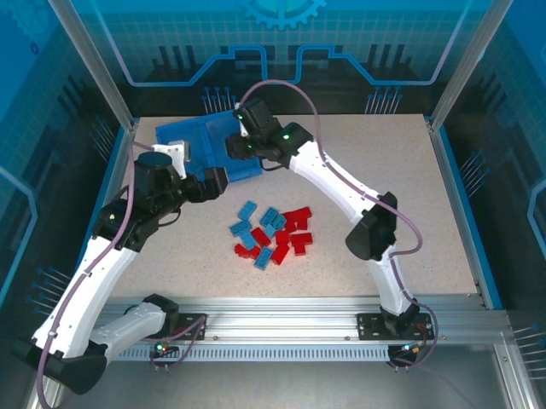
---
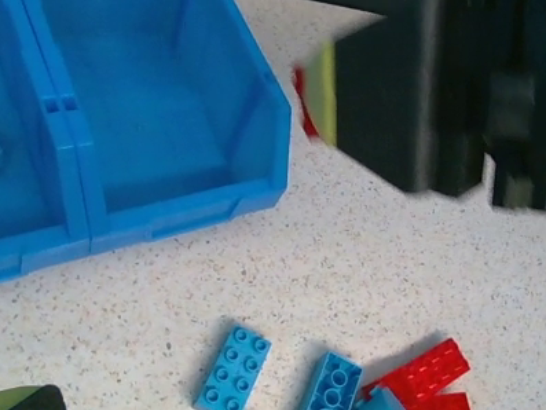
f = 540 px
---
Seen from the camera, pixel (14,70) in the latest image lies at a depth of 41.0 cm.
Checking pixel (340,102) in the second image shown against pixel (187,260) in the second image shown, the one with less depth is pixel (340,102) in the second image shown.
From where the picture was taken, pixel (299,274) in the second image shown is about 45.9 cm away.
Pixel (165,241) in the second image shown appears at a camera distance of 43.8 cm.
